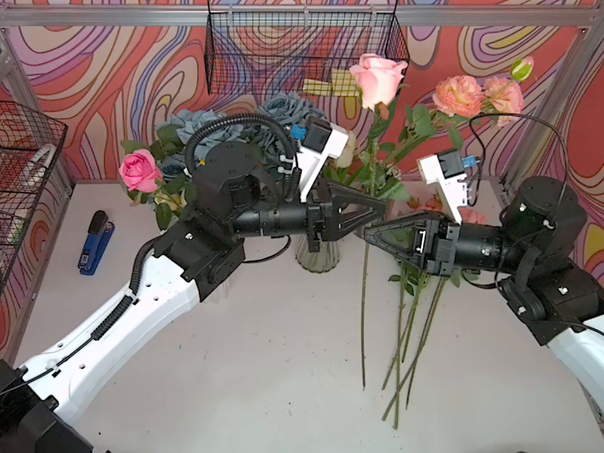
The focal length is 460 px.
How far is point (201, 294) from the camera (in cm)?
51.5
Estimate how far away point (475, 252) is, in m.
0.545
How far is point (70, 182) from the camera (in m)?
1.234
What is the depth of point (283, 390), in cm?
88.1
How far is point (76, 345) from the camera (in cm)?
44.3
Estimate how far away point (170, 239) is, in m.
0.523
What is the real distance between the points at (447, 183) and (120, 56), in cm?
76.2
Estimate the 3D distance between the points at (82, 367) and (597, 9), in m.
1.096
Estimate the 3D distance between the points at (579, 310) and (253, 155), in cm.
37.8
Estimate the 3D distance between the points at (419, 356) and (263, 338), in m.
0.314
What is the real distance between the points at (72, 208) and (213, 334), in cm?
52.4
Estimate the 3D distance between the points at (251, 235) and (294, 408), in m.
0.441
